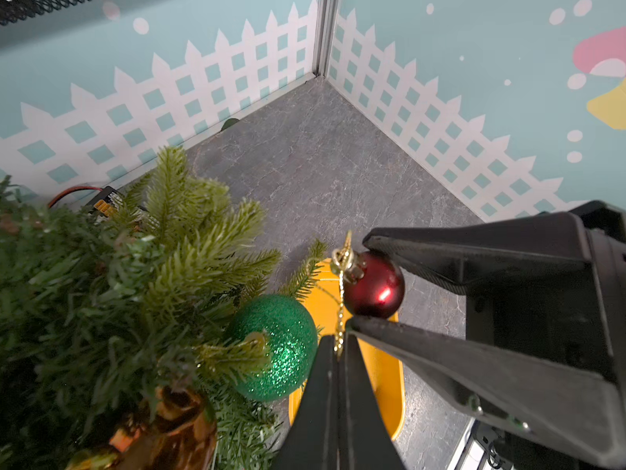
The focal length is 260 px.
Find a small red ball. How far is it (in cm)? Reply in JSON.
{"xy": [373, 296], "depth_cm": 10.9}
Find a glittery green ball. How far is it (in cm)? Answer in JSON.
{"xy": [274, 314], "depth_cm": 14.9}
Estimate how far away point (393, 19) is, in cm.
54.4
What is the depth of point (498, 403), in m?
0.079
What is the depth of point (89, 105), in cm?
40.1
